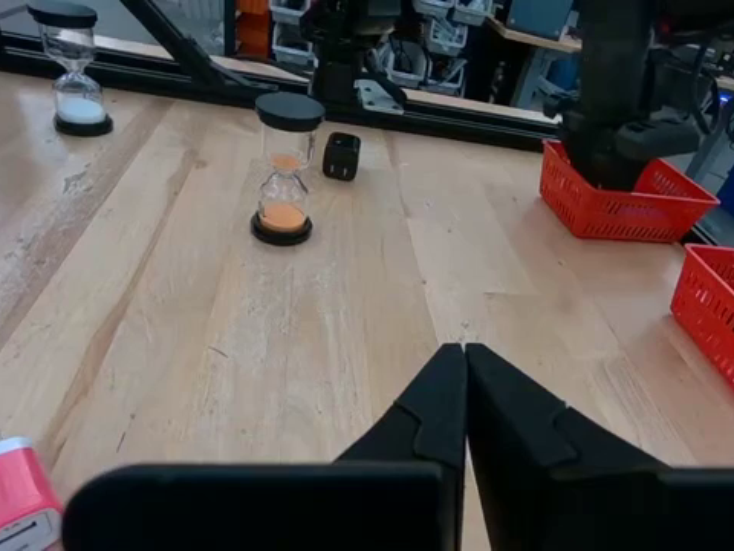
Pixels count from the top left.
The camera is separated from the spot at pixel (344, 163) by 46.2cm.
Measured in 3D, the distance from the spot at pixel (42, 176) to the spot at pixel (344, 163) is 23.7cm.
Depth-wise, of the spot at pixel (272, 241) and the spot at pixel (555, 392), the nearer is the spot at pixel (555, 392).
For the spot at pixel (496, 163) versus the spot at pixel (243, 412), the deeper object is the spot at pixel (496, 163).
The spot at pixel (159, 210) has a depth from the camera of 39.0cm.
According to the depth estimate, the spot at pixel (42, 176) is 40.4cm from the camera.
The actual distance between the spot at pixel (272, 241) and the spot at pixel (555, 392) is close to 22.4cm.
